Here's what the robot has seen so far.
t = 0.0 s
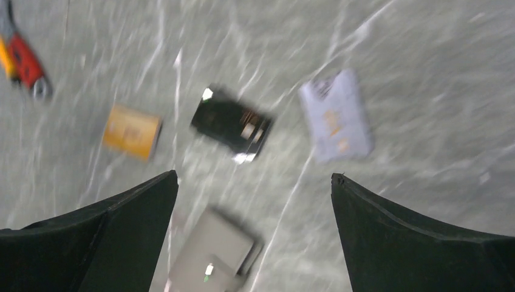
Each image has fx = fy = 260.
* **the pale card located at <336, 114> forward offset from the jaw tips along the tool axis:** 4.8 inches
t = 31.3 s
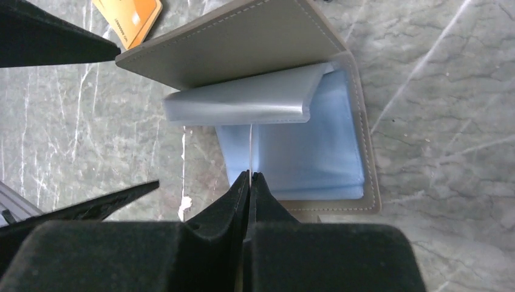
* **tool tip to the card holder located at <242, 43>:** 2.8 inches
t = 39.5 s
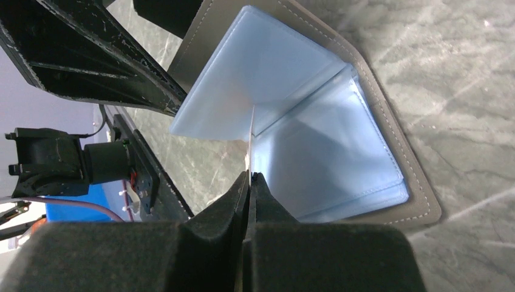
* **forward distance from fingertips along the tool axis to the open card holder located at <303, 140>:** 0.9 inches
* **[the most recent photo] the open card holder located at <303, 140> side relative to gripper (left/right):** right
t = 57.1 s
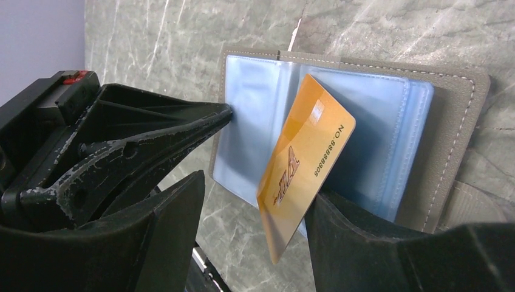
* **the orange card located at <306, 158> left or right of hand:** right
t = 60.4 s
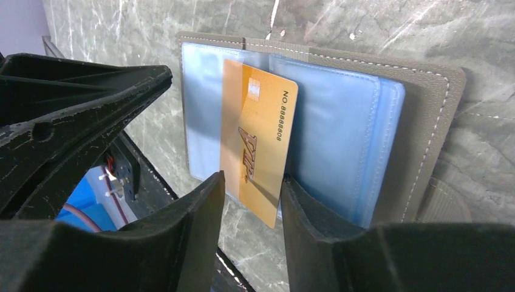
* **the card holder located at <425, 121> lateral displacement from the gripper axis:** right by 2.6 inches
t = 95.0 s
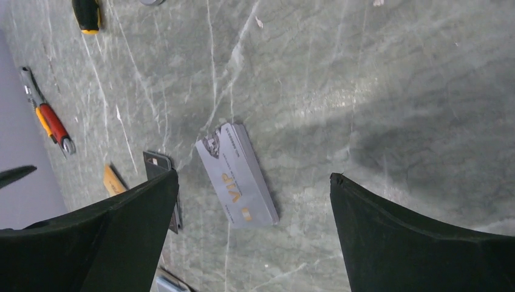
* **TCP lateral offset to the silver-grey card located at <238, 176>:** left by 0.6 inches
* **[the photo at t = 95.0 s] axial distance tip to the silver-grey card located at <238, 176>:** 1.5 inches
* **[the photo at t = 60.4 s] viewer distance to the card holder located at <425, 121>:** 3.8 inches
